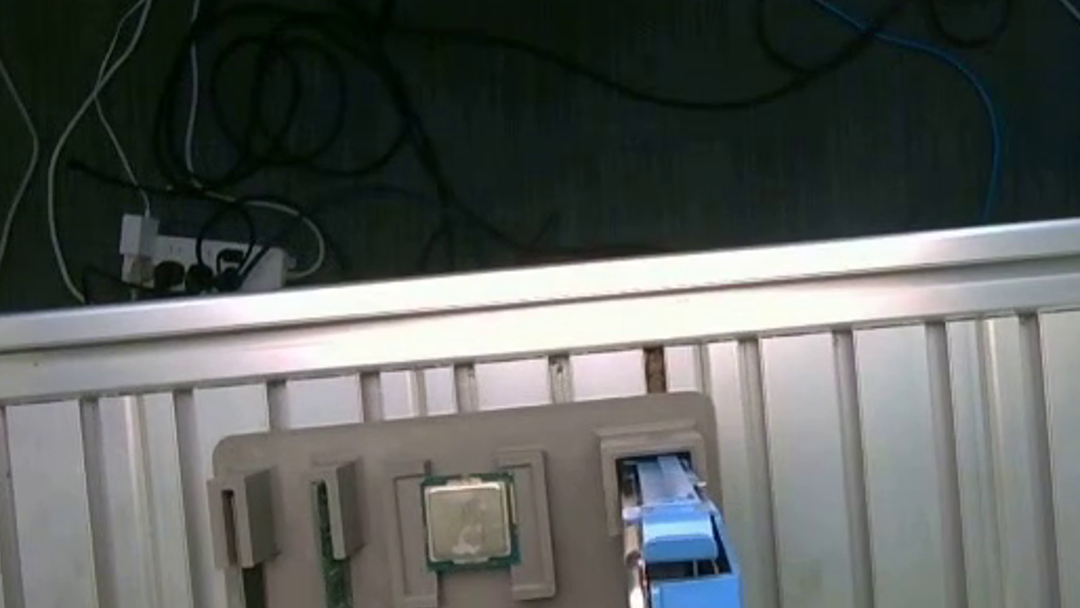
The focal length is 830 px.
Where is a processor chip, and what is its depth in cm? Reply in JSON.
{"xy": [469, 508], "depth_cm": 32.7}
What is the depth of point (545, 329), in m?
0.347
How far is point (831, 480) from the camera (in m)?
0.348
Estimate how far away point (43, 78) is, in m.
1.155
